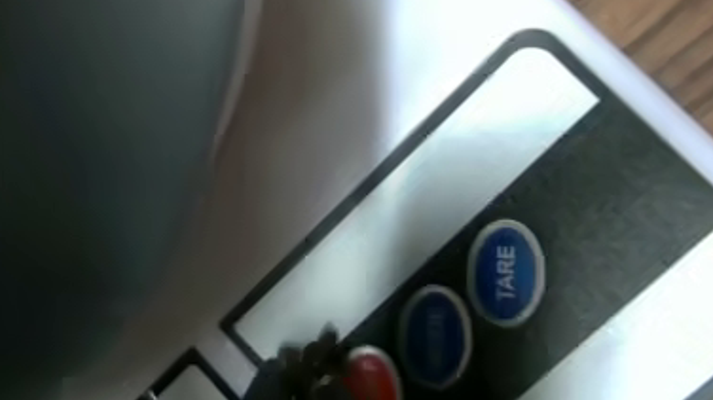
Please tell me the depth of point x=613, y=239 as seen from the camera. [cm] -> That's 9.2 centimeters.
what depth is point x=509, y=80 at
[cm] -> Estimated at 9.2 centimeters.
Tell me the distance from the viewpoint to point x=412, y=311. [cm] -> Close to 9.6 centimeters.
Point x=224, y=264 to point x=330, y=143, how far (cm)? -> It's about 2.6 centimeters.
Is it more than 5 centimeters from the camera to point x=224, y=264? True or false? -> true
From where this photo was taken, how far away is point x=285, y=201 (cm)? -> It's roughly 9.8 centimeters from the lens.
